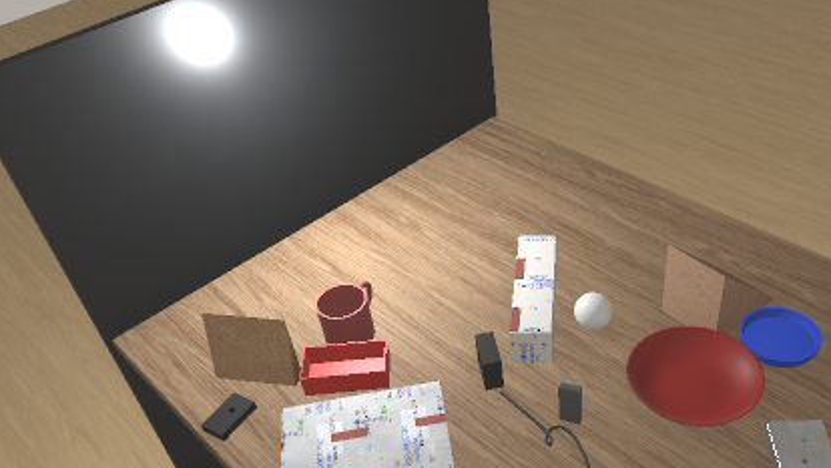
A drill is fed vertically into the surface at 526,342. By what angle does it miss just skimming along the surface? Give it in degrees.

2 deg

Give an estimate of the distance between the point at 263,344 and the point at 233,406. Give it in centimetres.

10.4 cm

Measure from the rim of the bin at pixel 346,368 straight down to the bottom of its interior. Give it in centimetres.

3.8 cm

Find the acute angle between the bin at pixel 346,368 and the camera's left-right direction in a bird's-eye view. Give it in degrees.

0 deg

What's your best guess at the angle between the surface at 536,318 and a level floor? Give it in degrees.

0 deg

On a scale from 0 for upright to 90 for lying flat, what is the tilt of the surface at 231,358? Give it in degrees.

14 deg

